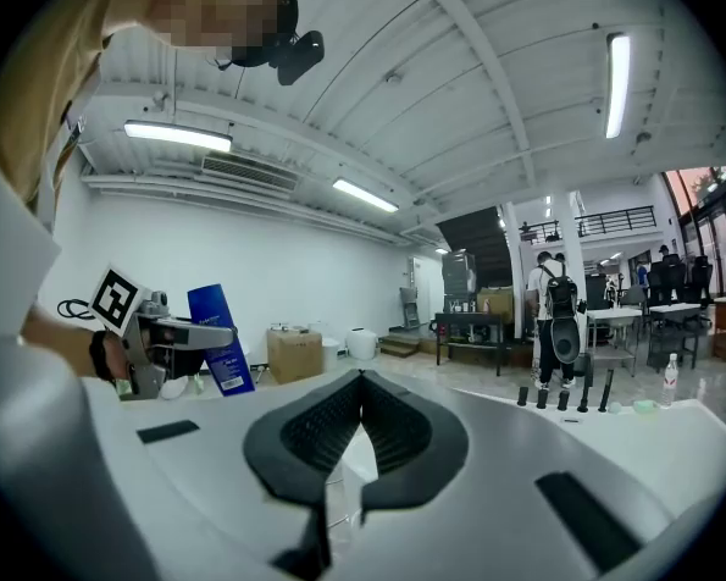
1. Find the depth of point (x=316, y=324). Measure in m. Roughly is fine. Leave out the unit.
3.06
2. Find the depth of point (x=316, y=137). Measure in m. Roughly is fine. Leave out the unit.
1.53
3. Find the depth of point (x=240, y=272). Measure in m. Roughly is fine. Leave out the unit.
2.52
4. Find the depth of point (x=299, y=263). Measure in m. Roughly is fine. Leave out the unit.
3.13
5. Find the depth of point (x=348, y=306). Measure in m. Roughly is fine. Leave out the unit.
3.73
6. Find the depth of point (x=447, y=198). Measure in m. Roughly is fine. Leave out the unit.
2.94
